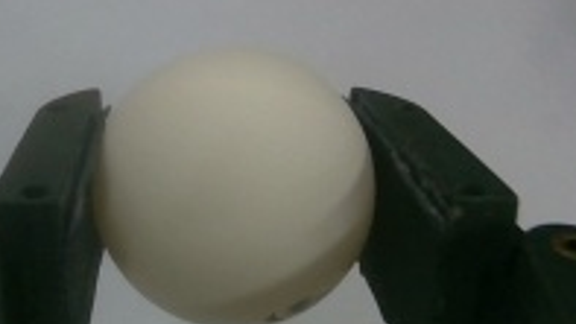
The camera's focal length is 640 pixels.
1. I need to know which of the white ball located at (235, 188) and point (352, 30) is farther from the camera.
Point (352, 30) is the farther one.
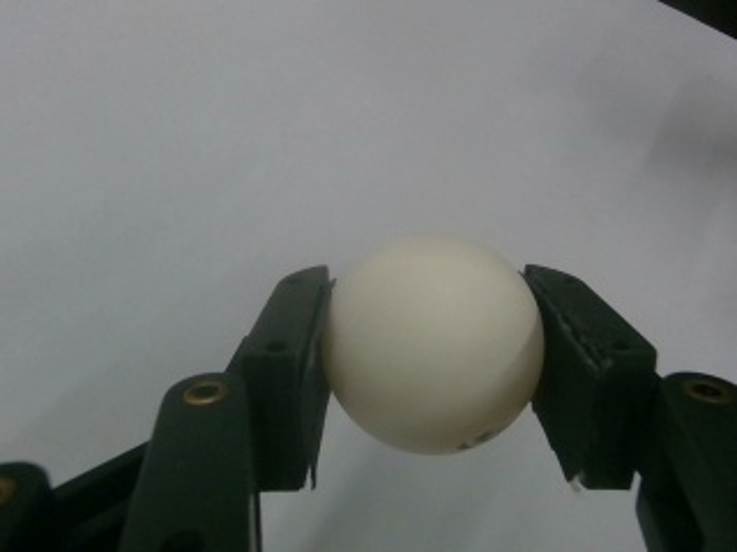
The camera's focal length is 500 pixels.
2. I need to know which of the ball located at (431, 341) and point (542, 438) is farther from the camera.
Point (542, 438) is the farther one.
